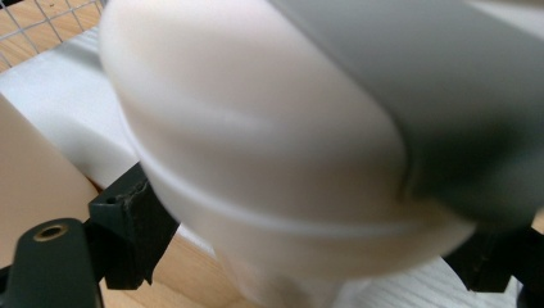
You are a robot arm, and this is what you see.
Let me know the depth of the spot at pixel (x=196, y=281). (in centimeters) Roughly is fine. 14 cm.
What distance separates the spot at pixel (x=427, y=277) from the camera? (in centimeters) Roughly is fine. 13 cm.
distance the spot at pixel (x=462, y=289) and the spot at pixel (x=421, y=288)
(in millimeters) 17 mm.
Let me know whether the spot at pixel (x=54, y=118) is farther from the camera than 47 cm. Nope.
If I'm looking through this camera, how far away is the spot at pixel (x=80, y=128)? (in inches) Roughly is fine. 8 in.
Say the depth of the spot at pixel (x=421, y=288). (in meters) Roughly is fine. 0.12 m.
